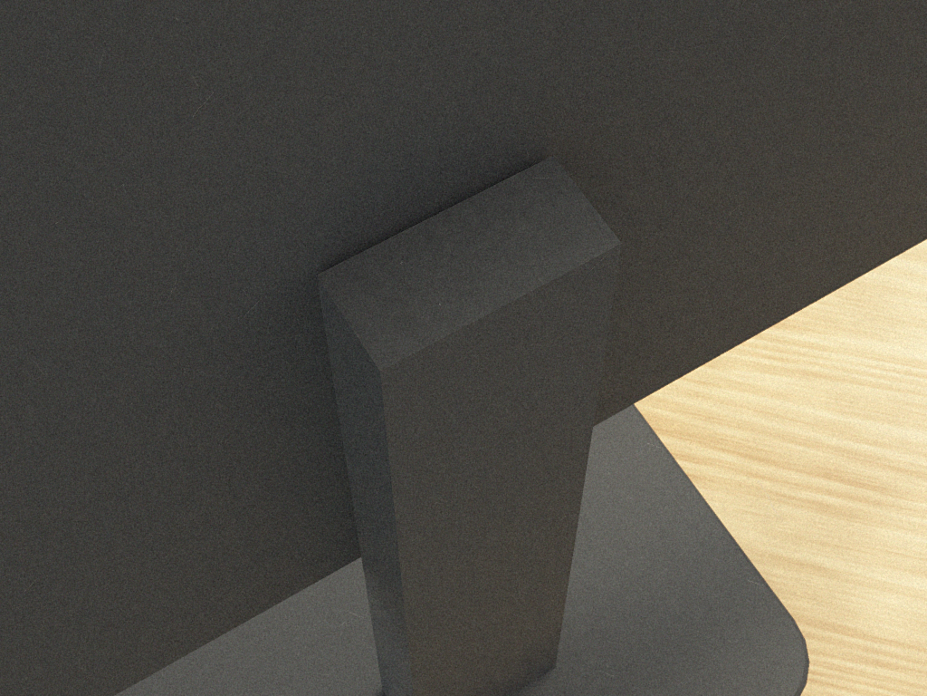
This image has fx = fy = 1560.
Q: is the spot at (589, 558) closer than 94 centimetres to the camera
Yes or no?
A: yes
Q: whats closer to the camera the spot at (394, 35) or the spot at (540, 594)
A: the spot at (394, 35)
Q: what depth is the spot at (586, 669) at
[centimeters]
A: 54.4 centimetres
Q: For this photo, is the spot at (881, 681) or the spot at (536, 44) closer to the camera?
A: the spot at (536, 44)
Q: Not the pixel distance, the real one: how far is the spot at (394, 35) from the spot at (540, 594) (centimeters)?
A: 24.1 centimetres
Q: What's the depth of the spot at (702, 17) in this frame (centimeters)?
A: 31.2 centimetres
Q: Estimate the true distance between the spot at (702, 17) and the spot at (881, 681). [centimeters]
A: 31.8 centimetres
